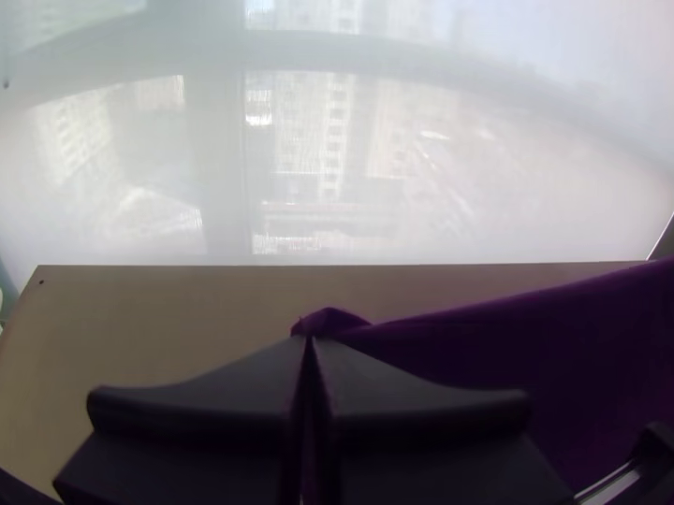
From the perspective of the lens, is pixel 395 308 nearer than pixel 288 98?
Yes

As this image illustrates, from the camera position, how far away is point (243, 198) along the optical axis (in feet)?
1.64

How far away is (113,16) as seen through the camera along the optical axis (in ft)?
0.88

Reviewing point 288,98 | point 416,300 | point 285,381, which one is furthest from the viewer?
point 288,98

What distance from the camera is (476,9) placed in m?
0.34

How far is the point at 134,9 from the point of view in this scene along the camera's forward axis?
275 mm

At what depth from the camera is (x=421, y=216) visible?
559mm

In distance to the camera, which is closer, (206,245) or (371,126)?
(371,126)

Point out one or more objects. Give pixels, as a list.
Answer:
- t-shirt (601, 356)

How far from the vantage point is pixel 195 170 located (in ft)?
1.50

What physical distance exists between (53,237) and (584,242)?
1216 mm

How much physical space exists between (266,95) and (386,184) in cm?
23.4

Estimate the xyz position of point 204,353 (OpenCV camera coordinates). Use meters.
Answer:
(-0.094, 0.073, 0.209)

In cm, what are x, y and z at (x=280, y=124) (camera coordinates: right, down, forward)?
(-7.9, -18.5, 43.6)

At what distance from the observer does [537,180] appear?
0.53 metres

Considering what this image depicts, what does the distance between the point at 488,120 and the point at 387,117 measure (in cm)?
17.4

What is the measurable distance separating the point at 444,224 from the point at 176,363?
0.51 m

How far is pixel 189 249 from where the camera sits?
540 millimetres
